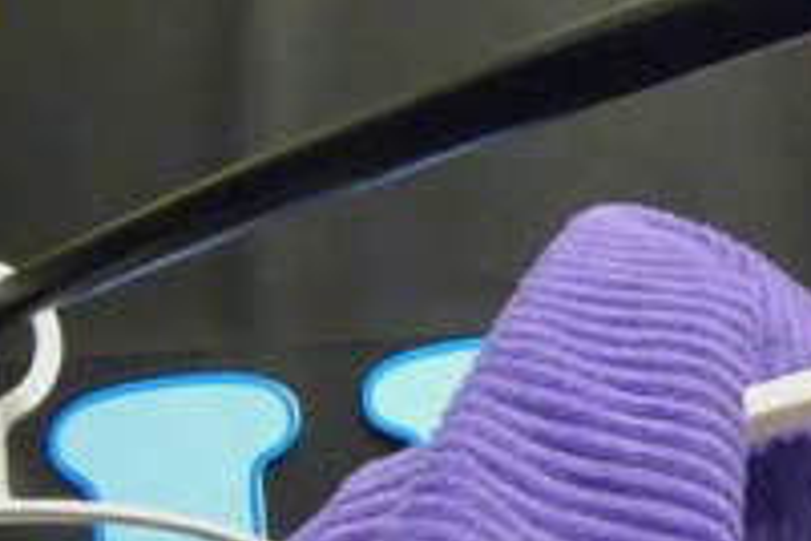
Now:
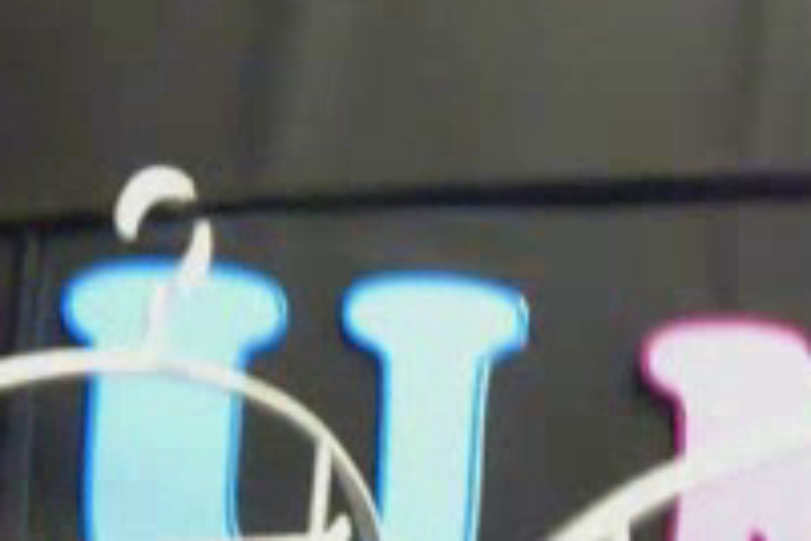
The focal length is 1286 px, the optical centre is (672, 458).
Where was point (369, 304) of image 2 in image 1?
[392, 386]
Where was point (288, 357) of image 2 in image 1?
[305, 460]
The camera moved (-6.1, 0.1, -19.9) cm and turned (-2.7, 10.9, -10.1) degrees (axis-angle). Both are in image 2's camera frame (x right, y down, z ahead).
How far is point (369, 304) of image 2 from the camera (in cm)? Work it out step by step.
In image 1: (392, 386)
Lens distortion: too large to triangulate
Estimated depth ≈ 85.0 cm
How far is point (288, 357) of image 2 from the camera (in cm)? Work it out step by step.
In image 1: (305, 460)
Lens distortion: too large to triangulate
Estimated depth ≈ 85.3 cm
